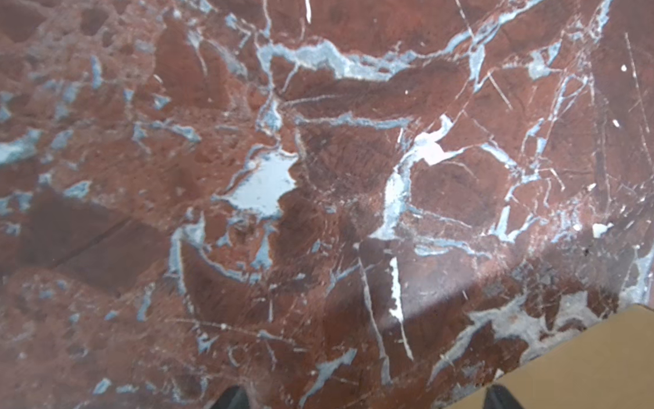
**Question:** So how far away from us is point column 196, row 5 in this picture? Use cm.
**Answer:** 10.7 cm.

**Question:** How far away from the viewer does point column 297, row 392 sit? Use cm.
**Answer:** 12.2 cm.

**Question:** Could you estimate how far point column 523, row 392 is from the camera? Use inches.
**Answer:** 4.6 in.

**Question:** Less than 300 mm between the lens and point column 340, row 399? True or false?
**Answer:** True.

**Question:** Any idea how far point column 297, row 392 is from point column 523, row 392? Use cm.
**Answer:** 6.9 cm.

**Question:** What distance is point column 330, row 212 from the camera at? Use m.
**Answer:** 0.118 m.

